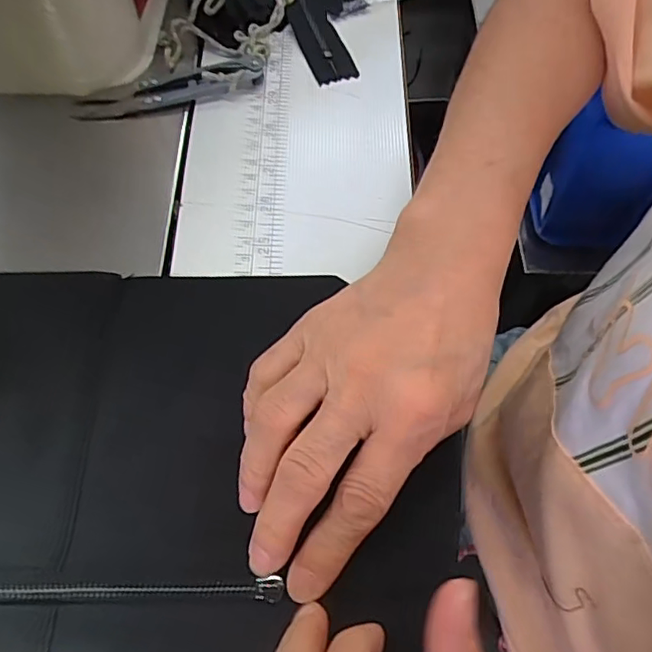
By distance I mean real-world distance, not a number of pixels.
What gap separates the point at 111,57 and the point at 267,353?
21.3cm

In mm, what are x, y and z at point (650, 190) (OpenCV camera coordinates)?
(297, -124, 512)

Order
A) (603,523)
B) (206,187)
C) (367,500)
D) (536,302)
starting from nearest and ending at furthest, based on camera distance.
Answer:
(367,500)
(603,523)
(206,187)
(536,302)

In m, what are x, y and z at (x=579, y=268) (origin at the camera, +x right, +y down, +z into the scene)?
(0.258, -0.058, 0.567)

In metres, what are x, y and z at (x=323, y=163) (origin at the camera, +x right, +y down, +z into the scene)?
(-0.001, -0.087, 0.298)

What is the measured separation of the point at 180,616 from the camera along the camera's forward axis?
0.197 m

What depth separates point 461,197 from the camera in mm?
233

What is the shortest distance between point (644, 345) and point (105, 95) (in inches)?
11.73

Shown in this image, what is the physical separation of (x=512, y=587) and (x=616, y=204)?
0.379 meters

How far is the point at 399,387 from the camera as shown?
0.617 ft

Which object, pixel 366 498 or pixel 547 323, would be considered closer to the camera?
pixel 366 498

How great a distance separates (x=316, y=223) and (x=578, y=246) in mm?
401

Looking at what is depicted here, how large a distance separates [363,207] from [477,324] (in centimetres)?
10.1

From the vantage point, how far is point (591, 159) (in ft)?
1.636

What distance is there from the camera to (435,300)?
0.692 ft

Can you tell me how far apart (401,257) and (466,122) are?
76 mm

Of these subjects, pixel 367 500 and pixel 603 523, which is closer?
pixel 367 500

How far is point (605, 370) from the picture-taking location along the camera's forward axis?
228mm

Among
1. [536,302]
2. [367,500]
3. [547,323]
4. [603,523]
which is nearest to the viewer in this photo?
[367,500]

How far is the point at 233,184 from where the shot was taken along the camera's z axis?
291 millimetres

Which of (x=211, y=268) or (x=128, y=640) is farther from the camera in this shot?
(x=211, y=268)

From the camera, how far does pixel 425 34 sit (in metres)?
0.968

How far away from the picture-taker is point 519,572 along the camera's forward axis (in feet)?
1.052
